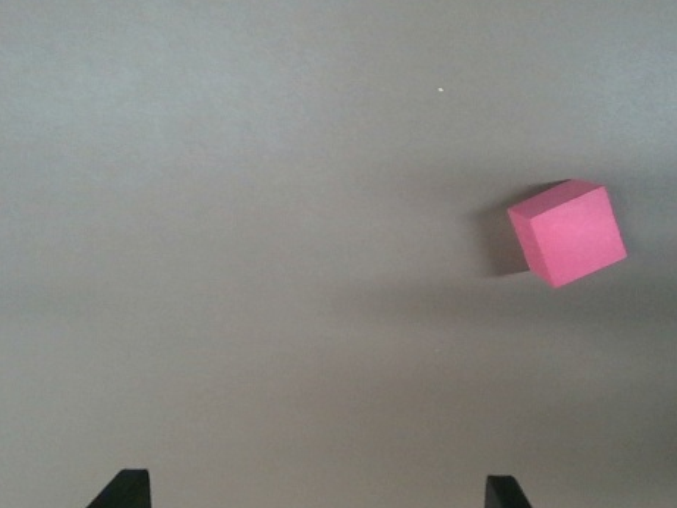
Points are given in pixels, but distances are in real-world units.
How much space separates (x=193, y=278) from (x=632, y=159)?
1.255ft

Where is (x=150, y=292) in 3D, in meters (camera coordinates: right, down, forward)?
(-0.164, 0.034, 0.500)

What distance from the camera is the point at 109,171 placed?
1.570ft

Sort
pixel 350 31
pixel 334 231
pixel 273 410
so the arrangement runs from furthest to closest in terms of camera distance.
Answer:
pixel 273 410
pixel 334 231
pixel 350 31

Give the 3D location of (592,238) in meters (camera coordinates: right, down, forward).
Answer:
(0.190, -0.011, 0.421)

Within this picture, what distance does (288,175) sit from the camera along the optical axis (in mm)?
476

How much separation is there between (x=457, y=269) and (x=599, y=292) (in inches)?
5.06

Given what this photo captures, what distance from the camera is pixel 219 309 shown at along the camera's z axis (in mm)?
502

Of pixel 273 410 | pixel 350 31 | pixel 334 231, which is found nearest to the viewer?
pixel 350 31

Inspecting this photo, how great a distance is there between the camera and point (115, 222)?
0.487 meters

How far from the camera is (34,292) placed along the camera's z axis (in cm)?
50.3

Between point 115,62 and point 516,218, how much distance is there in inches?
13.37

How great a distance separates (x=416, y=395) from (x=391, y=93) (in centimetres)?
26.5

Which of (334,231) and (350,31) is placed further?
(334,231)

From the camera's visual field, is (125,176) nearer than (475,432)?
Yes

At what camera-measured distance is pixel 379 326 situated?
1.646ft

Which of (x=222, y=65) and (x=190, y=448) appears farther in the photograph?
(x=190, y=448)

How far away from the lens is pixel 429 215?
48.0 cm

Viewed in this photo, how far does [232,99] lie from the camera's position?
0.464 m

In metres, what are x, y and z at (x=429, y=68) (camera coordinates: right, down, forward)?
(0.072, -0.146, 0.455)

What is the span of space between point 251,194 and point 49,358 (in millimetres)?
242

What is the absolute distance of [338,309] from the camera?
1.638 feet

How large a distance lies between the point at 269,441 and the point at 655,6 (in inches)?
19.22
